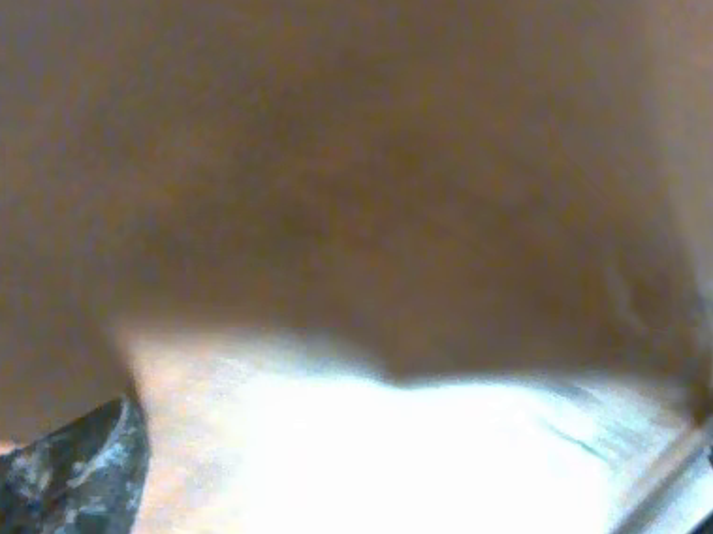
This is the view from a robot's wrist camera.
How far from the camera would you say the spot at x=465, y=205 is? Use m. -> About 0.090 meters
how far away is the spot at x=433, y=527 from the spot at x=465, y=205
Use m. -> About 0.058 meters
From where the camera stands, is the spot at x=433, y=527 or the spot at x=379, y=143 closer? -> The spot at x=379, y=143
